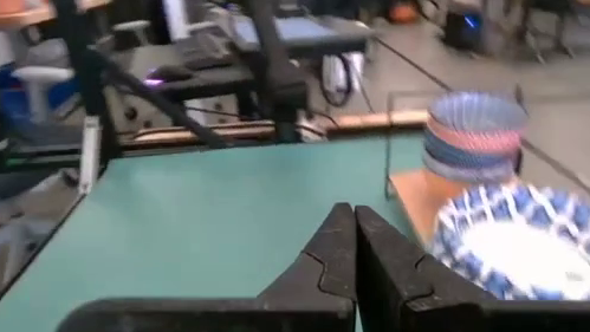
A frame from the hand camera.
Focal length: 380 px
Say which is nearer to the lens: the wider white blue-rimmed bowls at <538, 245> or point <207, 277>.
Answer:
The wider white blue-rimmed bowls at <538, 245>.
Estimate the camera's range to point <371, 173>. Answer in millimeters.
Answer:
~733mm.
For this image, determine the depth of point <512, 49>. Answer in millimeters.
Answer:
~5004mm.
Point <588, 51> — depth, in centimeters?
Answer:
~471.7cm.
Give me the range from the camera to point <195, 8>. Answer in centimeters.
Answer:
~217.2cm.
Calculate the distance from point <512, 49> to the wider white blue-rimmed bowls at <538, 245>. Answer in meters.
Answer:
~5.606m.
